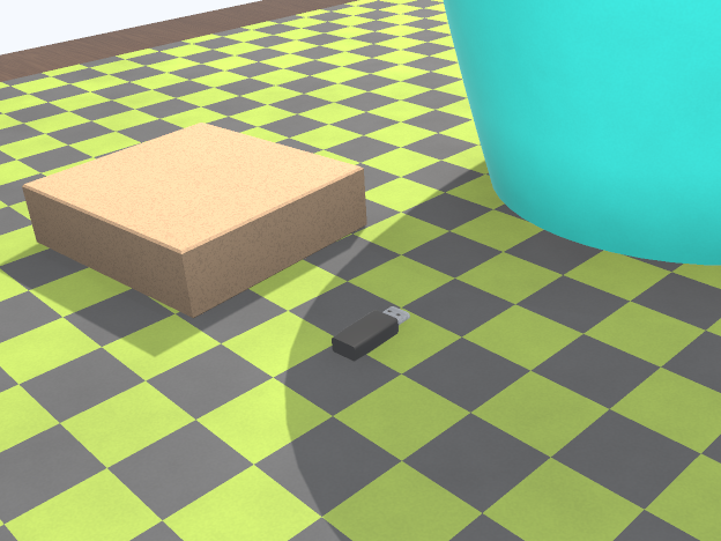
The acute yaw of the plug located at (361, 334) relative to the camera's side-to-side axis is 48°.
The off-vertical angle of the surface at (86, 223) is 0°.
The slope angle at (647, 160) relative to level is 75°.
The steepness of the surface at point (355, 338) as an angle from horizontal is 2°.
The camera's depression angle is 28°.
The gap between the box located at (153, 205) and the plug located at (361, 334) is 5.0 cm.
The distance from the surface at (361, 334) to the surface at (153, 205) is 9.8 cm.
